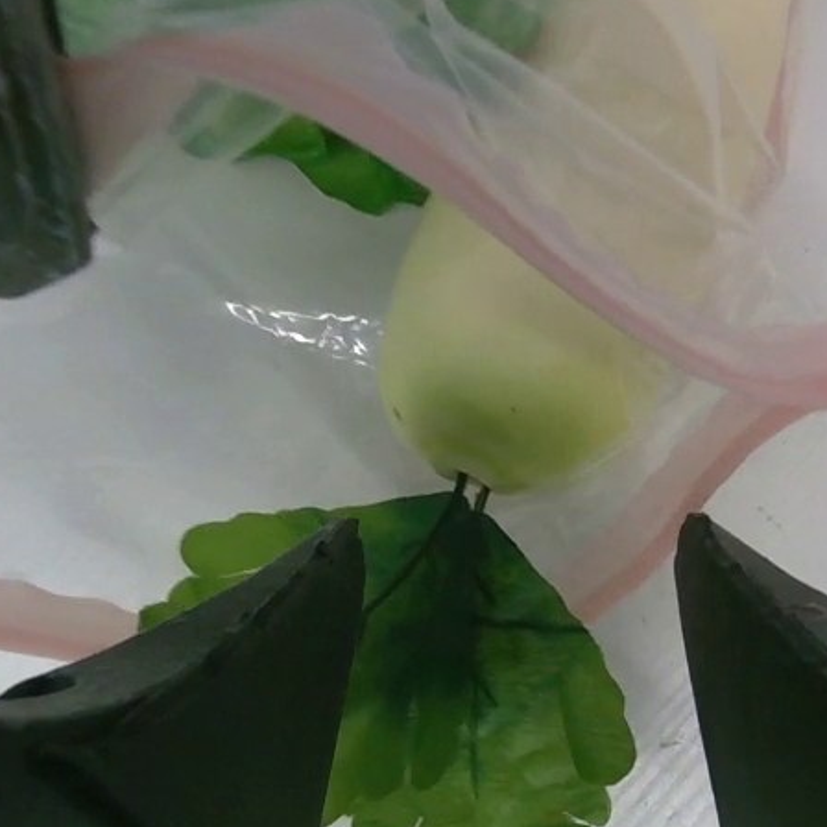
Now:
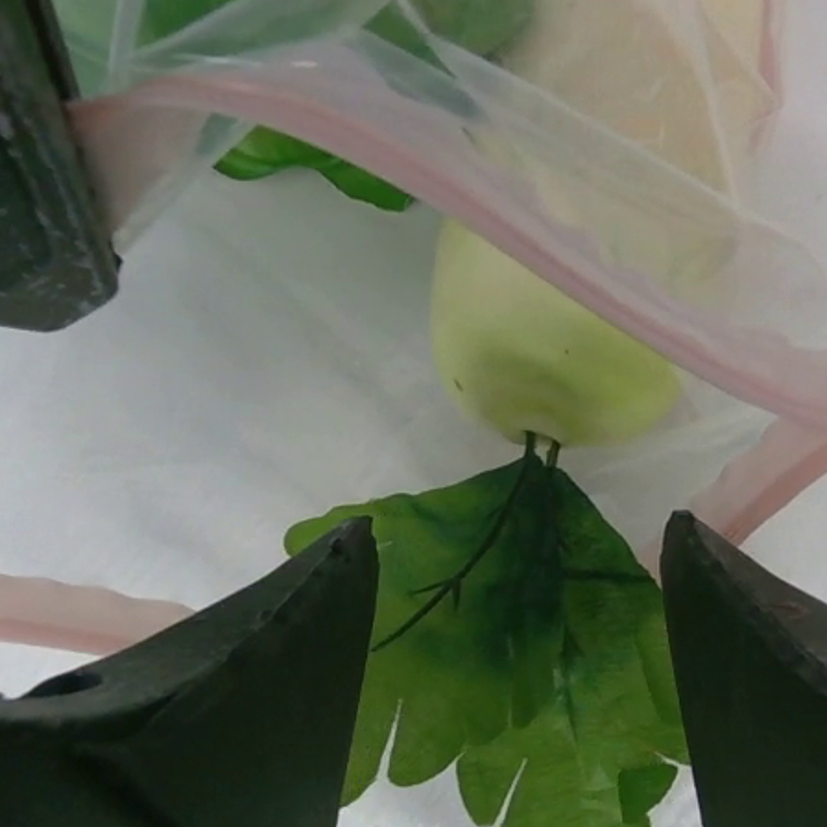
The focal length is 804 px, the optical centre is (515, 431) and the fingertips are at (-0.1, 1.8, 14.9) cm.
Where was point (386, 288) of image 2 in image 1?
[342, 299]
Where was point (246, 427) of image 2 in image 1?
[182, 427]
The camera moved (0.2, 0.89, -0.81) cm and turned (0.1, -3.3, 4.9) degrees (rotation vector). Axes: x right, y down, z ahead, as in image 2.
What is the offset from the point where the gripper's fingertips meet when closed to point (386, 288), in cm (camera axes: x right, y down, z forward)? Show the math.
Same point in image 1: (342, 299)
Lens distortion: small
Without the rotation = (342, 299) rotated by (-0.1, 3.3, -4.9) degrees = (379, 315)
Disparity in y = 315 - 288 = 27 px
Pixels from centre = 315 - 431 = -116 px
Depth = (focal length * move down - pixels from centre * move ahead) / disparity = (804 * 0.89 - (-116) * (-0.81)) / 27 = (715.56 - 93.96) / 27 = 621.6 / 27 = 23.0 cm
Right of the camera = (x - centre x) * depth / focal length = (386 - 515) * 23.0 / 804 = -3.7 cm
Down from the camera = (y - centre y) * depth / focal length = (288 - 431) * 23.0 / 804 = -4.1 cm
From the fingertips = (right, down, depth) - fingertips = (-3.7, -4.1, 23.0) - (-0.1, 1.8, 14.9) = (-3.6, -5.9, 8.1) cm
If I closed now, would that point be between the fingertips? no
